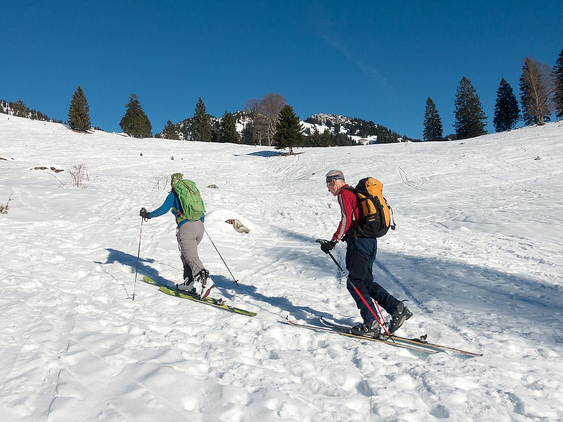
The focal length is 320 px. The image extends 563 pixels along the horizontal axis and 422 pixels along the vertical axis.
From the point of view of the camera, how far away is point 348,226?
4.29 meters

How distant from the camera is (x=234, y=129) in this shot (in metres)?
70.8

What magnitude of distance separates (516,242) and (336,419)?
867 cm

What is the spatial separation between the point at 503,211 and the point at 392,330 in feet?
35.5

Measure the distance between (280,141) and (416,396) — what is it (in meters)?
36.7

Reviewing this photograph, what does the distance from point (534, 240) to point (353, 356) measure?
8.11 meters

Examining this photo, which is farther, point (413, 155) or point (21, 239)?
point (413, 155)

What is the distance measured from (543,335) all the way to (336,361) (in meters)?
2.86

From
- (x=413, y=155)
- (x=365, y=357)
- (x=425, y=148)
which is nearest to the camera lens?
(x=365, y=357)

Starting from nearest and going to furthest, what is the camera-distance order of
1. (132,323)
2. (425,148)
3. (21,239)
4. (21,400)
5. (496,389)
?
(21,400) < (496,389) < (132,323) < (21,239) < (425,148)

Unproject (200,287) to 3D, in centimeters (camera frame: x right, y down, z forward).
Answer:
(-164, 155, 650)

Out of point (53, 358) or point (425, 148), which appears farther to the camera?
point (425, 148)

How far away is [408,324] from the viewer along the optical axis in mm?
4963

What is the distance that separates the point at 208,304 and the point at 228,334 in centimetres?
114

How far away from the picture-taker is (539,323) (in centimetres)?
474

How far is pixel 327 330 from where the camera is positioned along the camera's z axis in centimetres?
463

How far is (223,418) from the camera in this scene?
2807 mm

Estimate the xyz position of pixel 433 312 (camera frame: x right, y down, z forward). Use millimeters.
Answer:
(2451, 1631, 5311)

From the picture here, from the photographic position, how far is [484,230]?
10.6m

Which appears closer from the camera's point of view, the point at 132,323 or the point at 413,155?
the point at 132,323

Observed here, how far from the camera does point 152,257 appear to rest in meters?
8.34

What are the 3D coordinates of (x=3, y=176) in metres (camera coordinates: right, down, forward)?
(-14.06, -1.74, 15.86)

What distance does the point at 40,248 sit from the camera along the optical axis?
779cm
